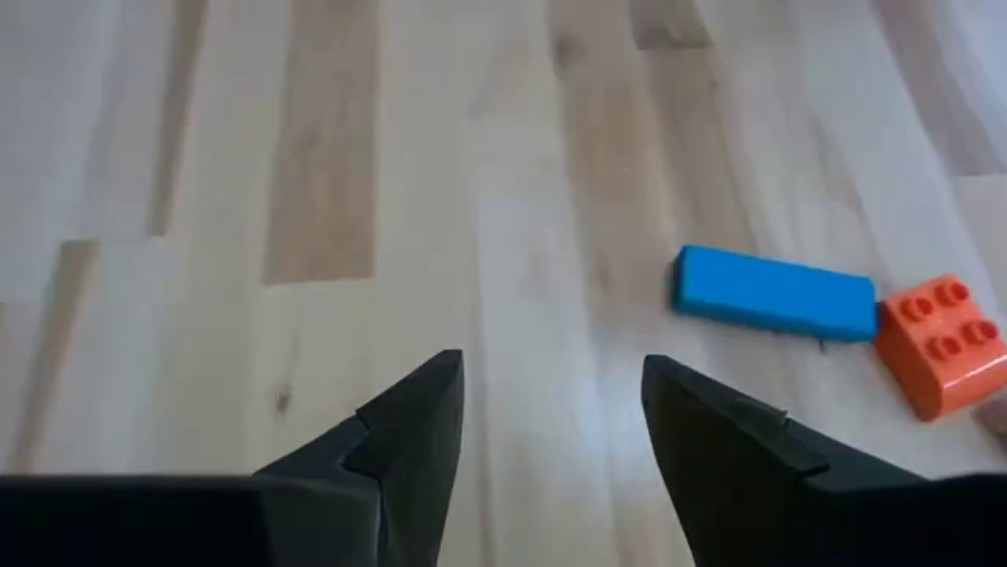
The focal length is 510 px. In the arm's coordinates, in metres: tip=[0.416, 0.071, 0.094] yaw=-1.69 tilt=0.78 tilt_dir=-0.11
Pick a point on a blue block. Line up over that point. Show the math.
Blue block: pixel (774, 295)
Going straight down, the gripper lands at: (540, 436)
Offset right in the picture: about 0.091 m
Offset up in the picture: about 0.050 m
Picture right, in the arm's axes = (cos(yaw), sin(yaw)) = (cos(-1.69), sin(-1.69)) = (-0.119, -0.993)
Picture up, in the arm's axes = (-sin(yaw), cos(yaw)) = (0.993, -0.119)
Move = offset right * picture right + offset up * picture up = 0.091 * (-0.119, -0.993) + 0.050 * (0.993, -0.119) = (0.039, -0.096) m
New position = tip + move = (0.416, 0.071) + (0.039, -0.096) = (0.455, -0.025) m
Distance to move = sqrt(0.039^2 + (-0.096)^2) = 0.104 m
Lined up before the move (within 0.02 m)? 0.104 >= 0.02, so no
